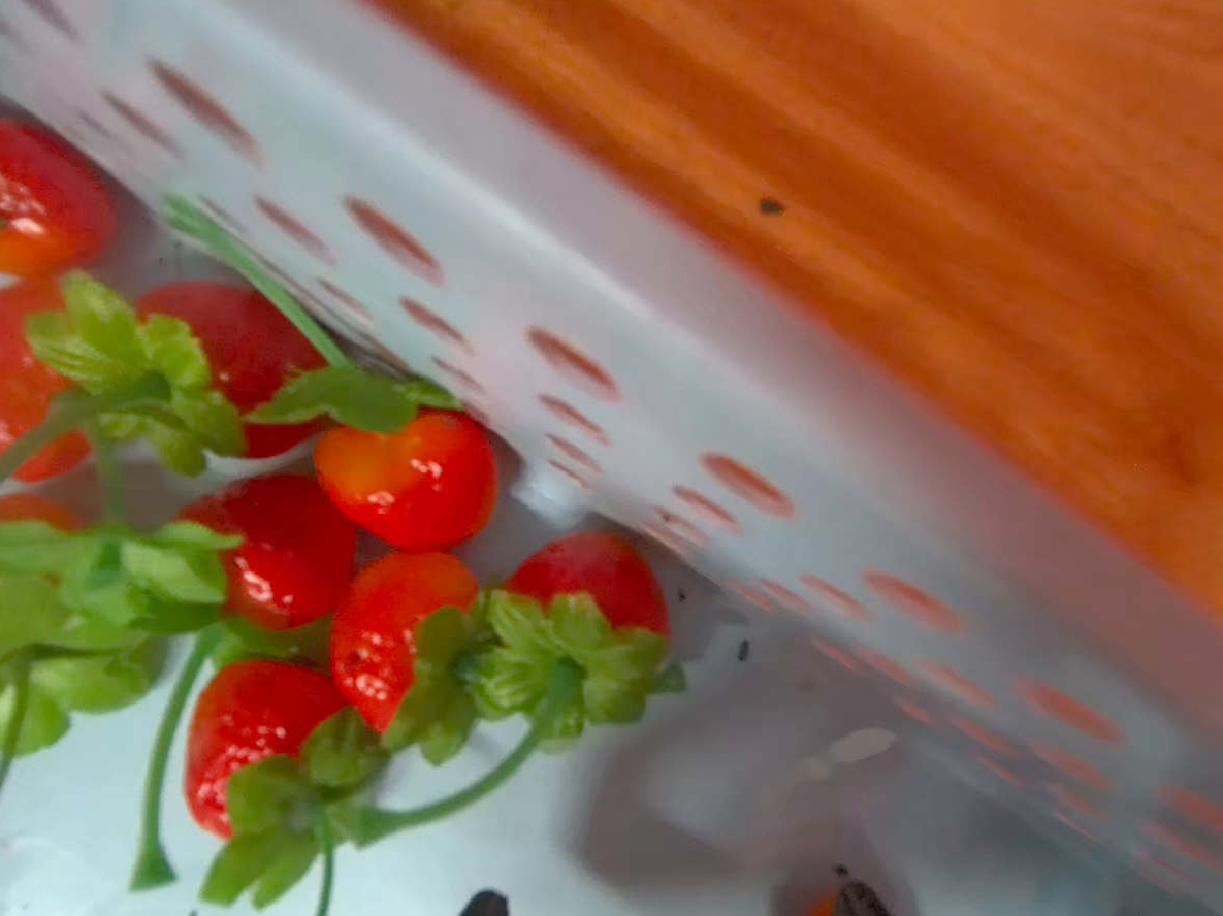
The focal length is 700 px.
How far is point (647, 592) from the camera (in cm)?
11.0
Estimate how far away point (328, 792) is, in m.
0.101
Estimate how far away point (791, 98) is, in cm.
12.8
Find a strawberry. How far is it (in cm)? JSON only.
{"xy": [410, 484], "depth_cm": 10.2}
